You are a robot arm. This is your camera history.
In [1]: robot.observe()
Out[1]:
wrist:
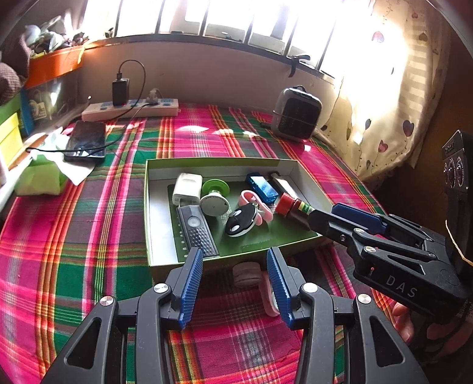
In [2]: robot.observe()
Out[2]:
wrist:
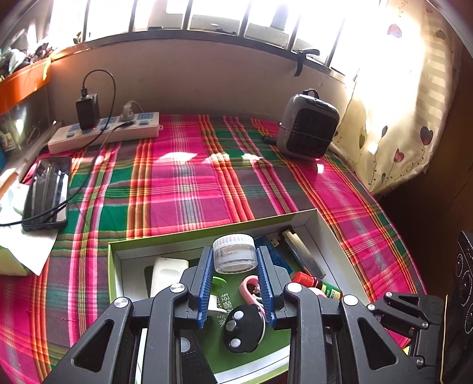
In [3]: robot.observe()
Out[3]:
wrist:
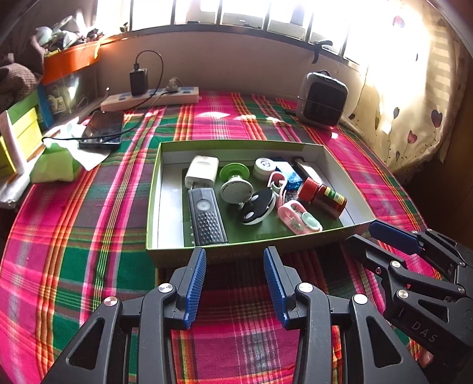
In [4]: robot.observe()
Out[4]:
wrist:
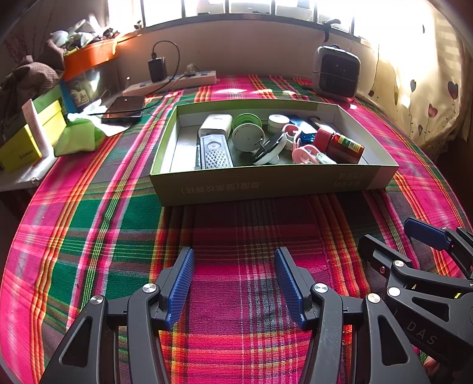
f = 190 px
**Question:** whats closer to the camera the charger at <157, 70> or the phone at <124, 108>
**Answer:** phone

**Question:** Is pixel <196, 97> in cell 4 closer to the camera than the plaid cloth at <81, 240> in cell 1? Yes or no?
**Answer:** No.

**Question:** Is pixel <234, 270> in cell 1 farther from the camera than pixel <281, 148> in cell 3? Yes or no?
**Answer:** No.

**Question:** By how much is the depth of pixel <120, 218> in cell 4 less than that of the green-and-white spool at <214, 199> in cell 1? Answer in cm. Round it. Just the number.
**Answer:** 6

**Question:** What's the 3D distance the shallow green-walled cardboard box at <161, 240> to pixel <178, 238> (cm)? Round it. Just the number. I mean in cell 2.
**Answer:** 2

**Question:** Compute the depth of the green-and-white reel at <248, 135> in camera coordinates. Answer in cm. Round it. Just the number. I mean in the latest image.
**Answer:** 19

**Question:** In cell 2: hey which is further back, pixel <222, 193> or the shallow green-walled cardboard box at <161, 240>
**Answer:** pixel <222, 193>

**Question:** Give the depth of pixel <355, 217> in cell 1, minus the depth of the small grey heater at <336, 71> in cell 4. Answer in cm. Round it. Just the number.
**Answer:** -17

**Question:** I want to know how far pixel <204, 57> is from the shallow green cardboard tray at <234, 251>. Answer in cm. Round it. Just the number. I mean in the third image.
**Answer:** 56

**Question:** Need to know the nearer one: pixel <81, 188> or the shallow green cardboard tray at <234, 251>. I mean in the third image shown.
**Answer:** shallow green cardboard tray at <234, 251>

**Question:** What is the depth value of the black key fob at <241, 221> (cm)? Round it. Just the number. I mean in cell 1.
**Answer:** 20

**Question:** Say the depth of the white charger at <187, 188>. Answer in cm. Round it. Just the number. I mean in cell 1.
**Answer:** 22

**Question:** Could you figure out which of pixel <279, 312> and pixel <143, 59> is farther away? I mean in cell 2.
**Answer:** pixel <143, 59>

